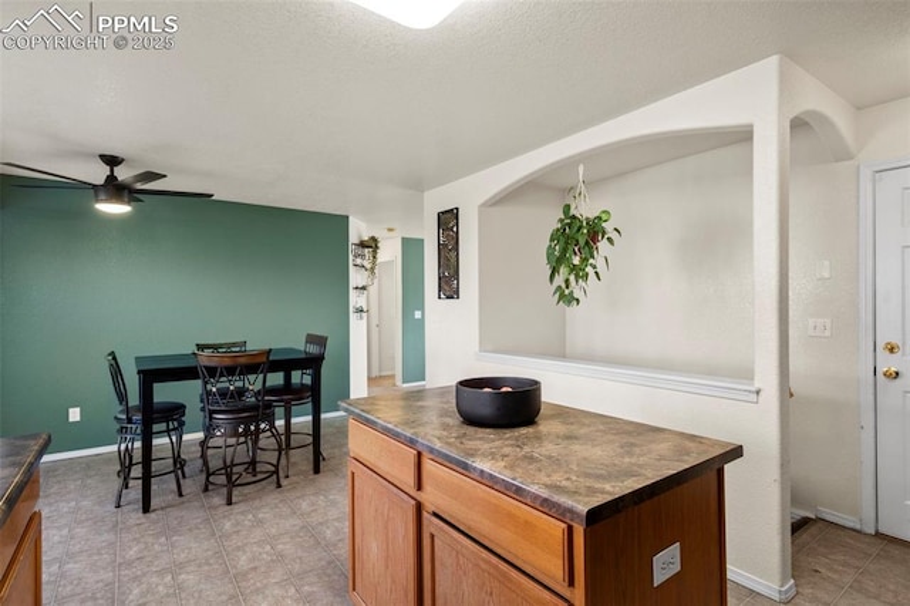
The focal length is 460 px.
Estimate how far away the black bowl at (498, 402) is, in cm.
154.9
